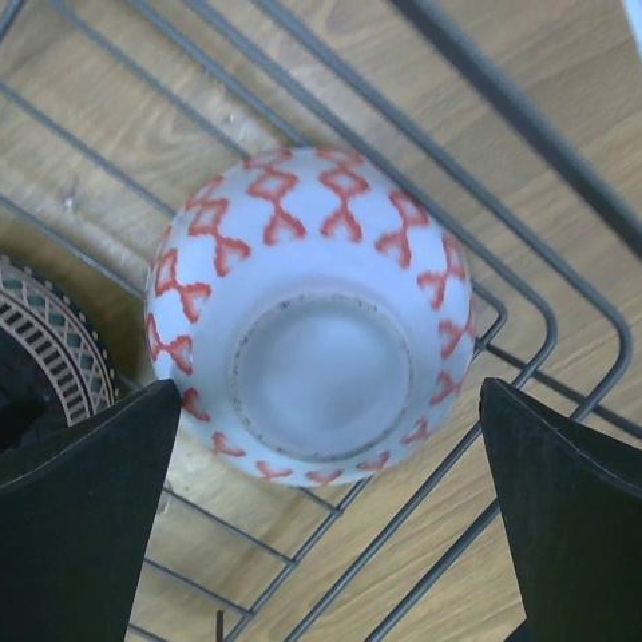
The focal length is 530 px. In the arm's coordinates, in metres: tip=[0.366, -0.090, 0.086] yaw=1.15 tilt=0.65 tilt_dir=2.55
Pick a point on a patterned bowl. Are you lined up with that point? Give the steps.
Patterned bowl: at (310, 331)
Going straight down, the gripper lands at: (327, 393)
Error right in the picture ~ -0.004 m
Error up in the picture ~ 0.019 m
Picture right, in the arm's axes = (cos(yaw), sin(yaw)) = (cos(1.15), sin(1.15)) = (0.408, 0.913)
Picture up, in the arm's axes = (-sin(yaw), cos(yaw)) = (-0.913, 0.408)
Move = error right * picture right + error up * picture up = -0.004 * (0.408, 0.913) + 0.019 * (-0.913, 0.408) = (-0.019, 0.004) m
Goal = tip + move = (0.366, -0.090) + (-0.019, 0.004) = (0.347, -0.086) m
Distance to move = sqrt((-0.019)**2 + 0.004**2) = 0.019 m
Lined up (within 0.02 m)? 0.019 < 0.02, so yes
